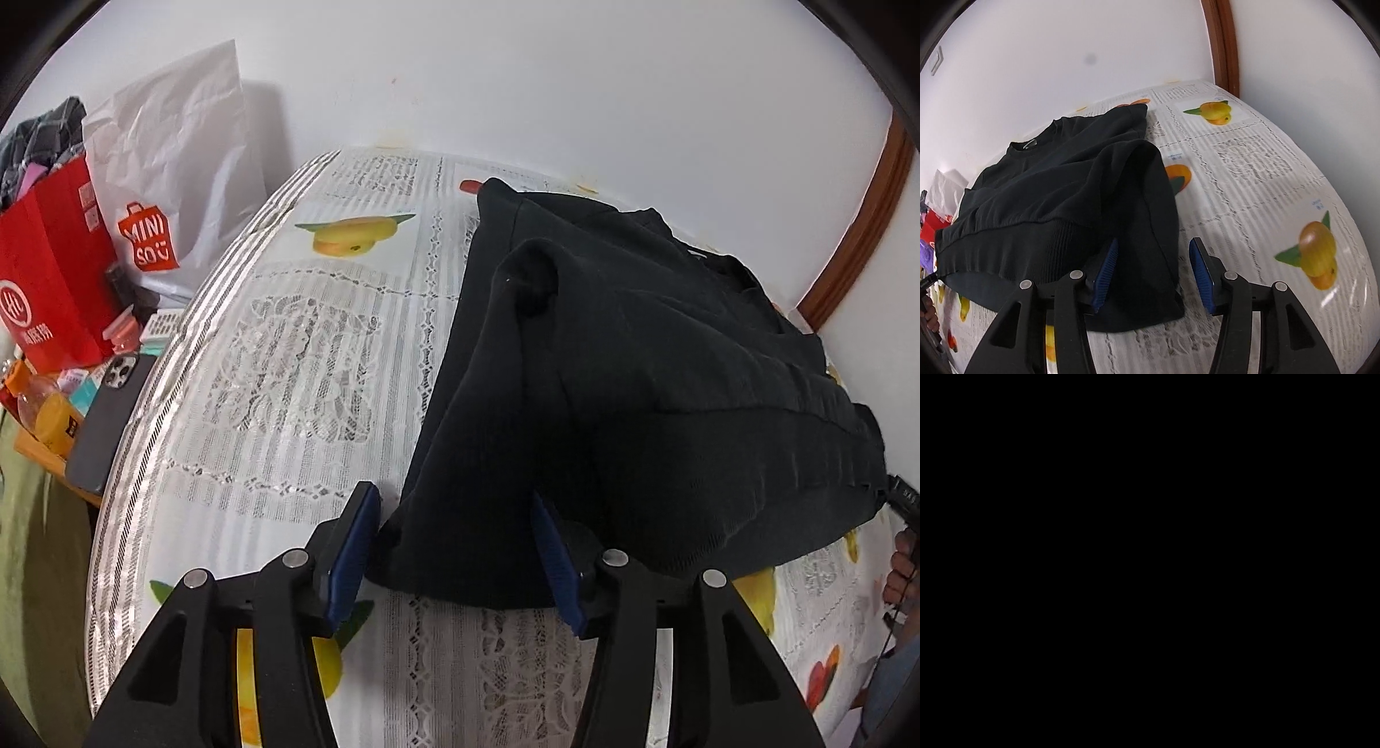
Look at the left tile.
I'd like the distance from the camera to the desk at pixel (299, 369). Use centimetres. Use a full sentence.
Seen from the camera, the desk at pixel (299, 369) lies at a depth of 15.0 centimetres.
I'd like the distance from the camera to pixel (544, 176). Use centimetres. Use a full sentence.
Seen from the camera, pixel (544, 176) lies at a depth of 36.6 centimetres.
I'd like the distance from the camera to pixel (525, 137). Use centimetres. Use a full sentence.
Seen from the camera, pixel (525, 137) lies at a depth of 33.4 centimetres.
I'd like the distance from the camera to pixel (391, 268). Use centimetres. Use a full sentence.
Seen from the camera, pixel (391, 268) lies at a depth of 20.2 centimetres.
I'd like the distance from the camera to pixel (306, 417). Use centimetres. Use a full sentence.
Seen from the camera, pixel (306, 417) lies at a depth of 13.9 centimetres.
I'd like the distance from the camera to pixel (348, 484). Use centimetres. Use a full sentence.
Seen from the camera, pixel (348, 484) lies at a depth of 12.7 centimetres.
